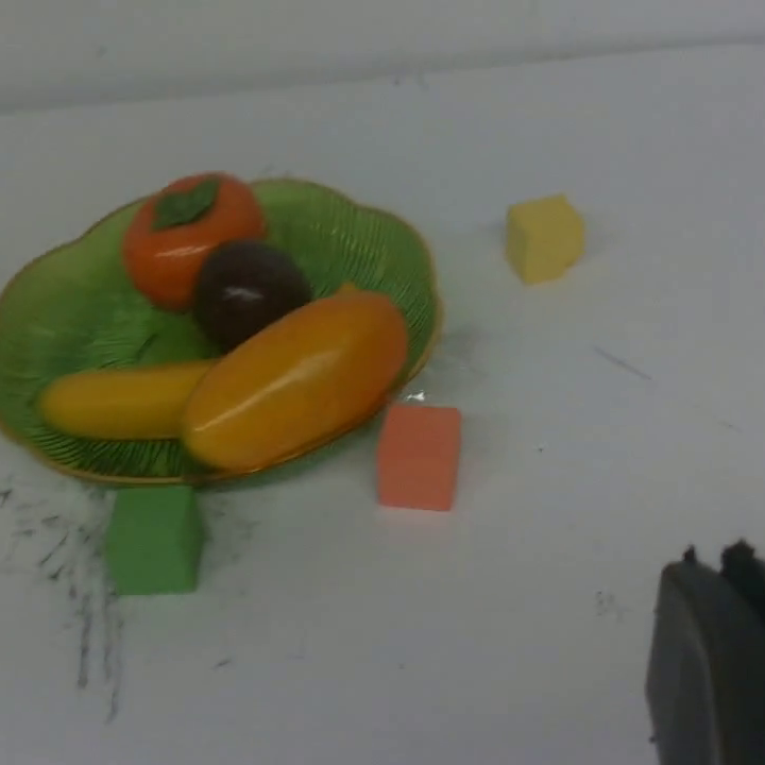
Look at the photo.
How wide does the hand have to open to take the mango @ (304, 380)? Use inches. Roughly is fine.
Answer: About 2 in.
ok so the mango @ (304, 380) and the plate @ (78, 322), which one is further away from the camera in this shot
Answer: The plate.
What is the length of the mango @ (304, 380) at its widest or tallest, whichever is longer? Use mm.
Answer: About 117 mm.
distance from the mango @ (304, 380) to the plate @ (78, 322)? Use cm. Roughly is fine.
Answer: About 19 cm.
